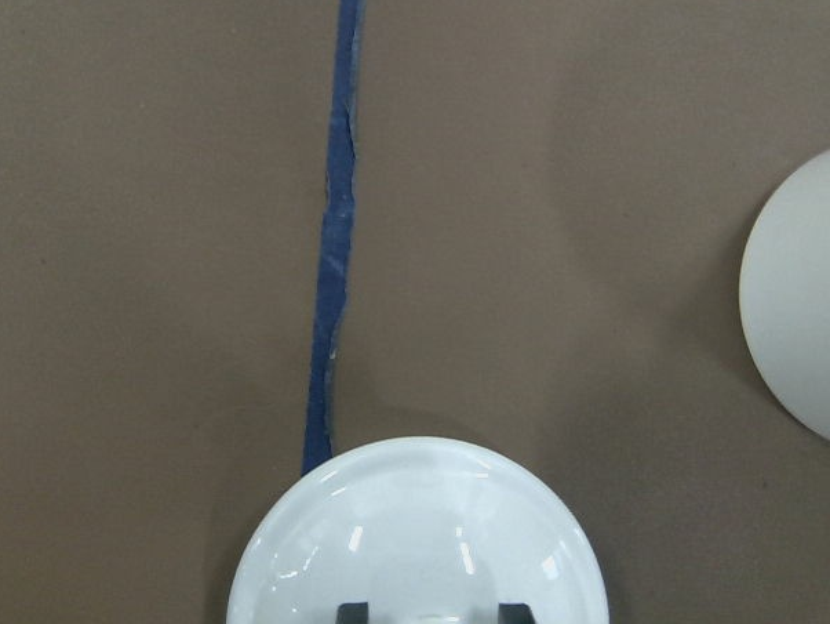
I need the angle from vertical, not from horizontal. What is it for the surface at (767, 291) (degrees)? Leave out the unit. 2
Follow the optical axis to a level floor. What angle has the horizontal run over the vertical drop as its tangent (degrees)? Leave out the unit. 5
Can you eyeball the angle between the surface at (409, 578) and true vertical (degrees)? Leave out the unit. 87
